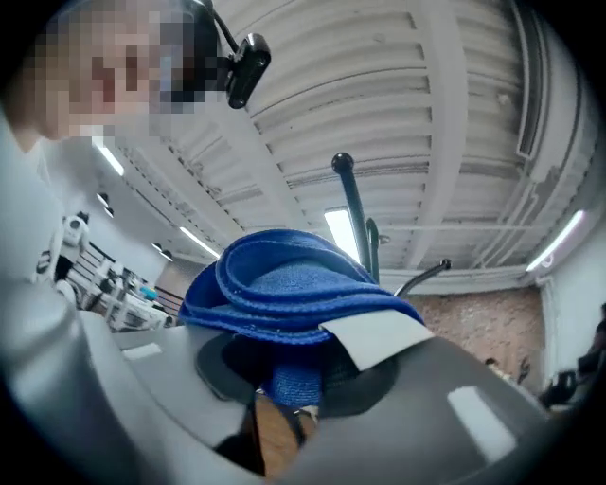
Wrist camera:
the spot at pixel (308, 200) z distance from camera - 1.74 metres
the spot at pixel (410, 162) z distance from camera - 1.00 metres
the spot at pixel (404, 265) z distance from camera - 1.85 metres
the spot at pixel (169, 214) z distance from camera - 2.78 metres
